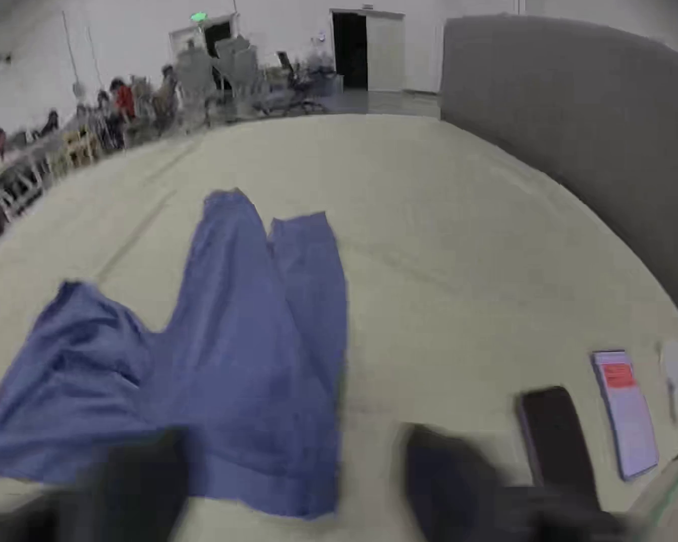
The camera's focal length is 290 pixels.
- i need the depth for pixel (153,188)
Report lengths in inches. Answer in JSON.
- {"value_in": 24.7}
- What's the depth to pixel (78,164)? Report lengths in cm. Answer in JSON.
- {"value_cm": 341.8}
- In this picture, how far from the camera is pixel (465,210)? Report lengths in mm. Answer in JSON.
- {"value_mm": 502}
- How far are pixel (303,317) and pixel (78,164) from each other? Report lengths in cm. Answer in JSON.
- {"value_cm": 582.1}
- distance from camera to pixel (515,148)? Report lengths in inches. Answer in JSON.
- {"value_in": 31.7}
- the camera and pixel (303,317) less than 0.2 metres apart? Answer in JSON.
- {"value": false}
